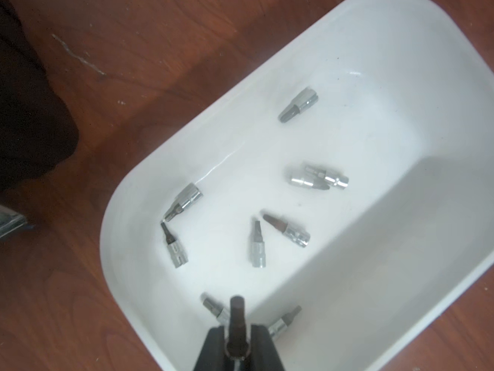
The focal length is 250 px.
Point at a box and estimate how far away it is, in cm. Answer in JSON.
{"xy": [429, 77], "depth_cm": 19.3}
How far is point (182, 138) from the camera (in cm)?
14.2
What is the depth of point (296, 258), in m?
0.203
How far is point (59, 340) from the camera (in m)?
0.198
